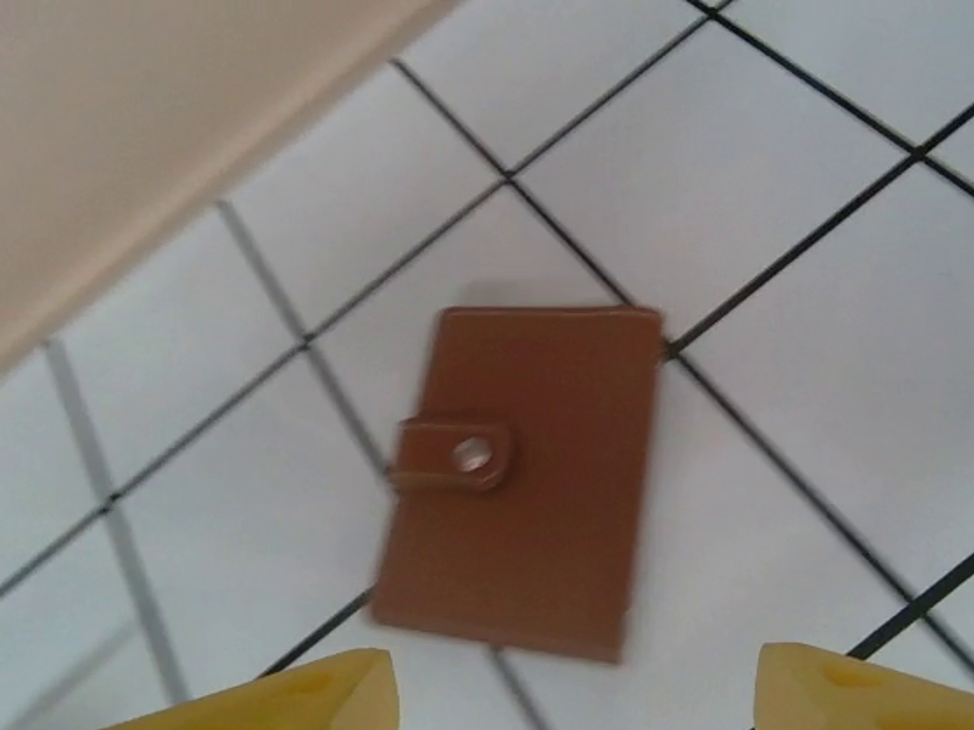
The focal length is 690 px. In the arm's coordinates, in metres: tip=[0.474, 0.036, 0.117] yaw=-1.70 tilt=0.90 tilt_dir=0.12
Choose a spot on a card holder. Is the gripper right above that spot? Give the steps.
Card holder: pixel (519, 482)
Where the gripper would land: (692, 698)
Error right in the image: about -0.042 m
Error up in the image: about 0.059 m
Image right, in the arm's axes = (cos(yaw), sin(yaw)) = (cos(-1.70), sin(-1.70)) = (-0.129, -0.992)
Image up, in the arm's axes = (-sin(yaw), cos(yaw)) = (0.992, -0.129)
Move = error right * image right + error up * image up = -0.042 * (-0.129, -0.992) + 0.059 * (0.992, -0.129) = (0.064, 0.034) m
New position = tip + move = (0.474, 0.036) + (0.064, 0.034) = (0.538, 0.070) m
Distance to move = sqrt(0.064^2 + 0.034^2) = 0.072 m
Lined up (within 0.02 m)? 0.072 >= 0.02, so no
